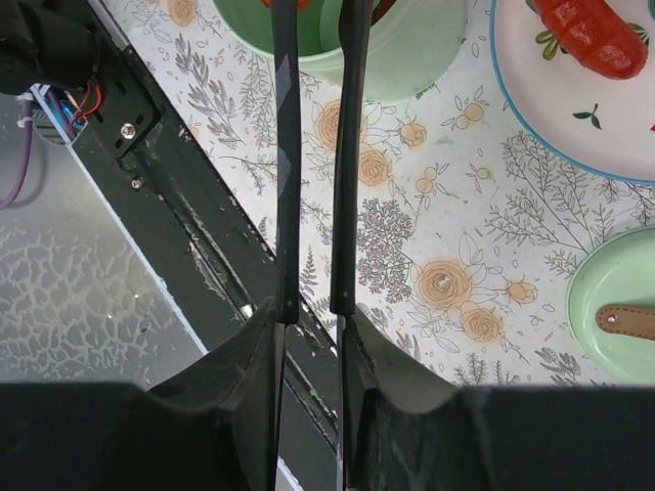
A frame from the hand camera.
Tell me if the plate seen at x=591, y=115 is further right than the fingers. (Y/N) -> Y
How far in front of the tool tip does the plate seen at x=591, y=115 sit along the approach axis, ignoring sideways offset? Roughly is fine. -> 6 in
